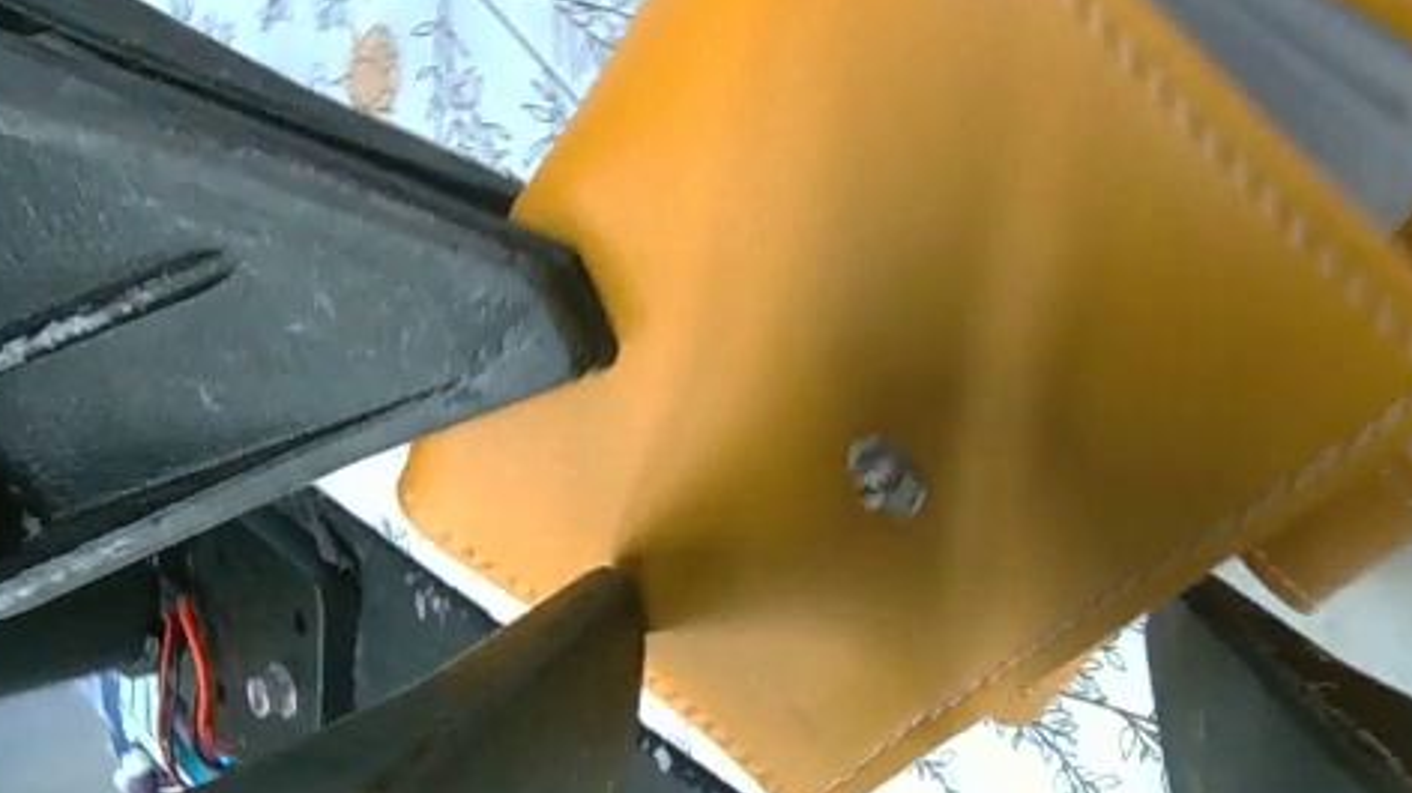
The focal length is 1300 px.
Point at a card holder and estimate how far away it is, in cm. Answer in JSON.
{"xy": [1051, 124], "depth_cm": 10.1}
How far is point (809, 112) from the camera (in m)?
0.110
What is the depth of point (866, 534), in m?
0.127
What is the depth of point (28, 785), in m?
0.473
